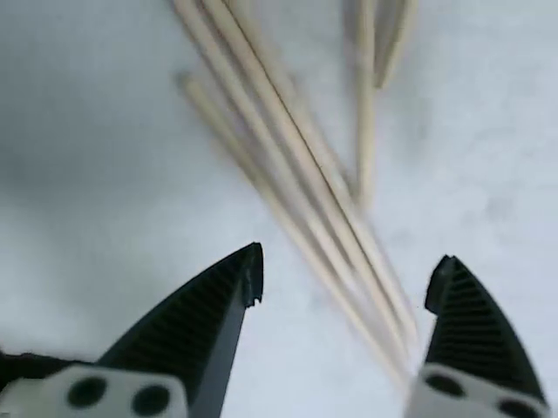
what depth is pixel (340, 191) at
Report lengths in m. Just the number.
0.145
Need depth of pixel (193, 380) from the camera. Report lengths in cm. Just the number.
7.9
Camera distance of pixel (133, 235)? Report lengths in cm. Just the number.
15.2
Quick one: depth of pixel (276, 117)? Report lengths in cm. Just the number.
13.5
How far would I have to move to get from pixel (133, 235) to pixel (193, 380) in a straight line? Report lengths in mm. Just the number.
87
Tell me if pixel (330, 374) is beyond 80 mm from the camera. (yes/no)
yes
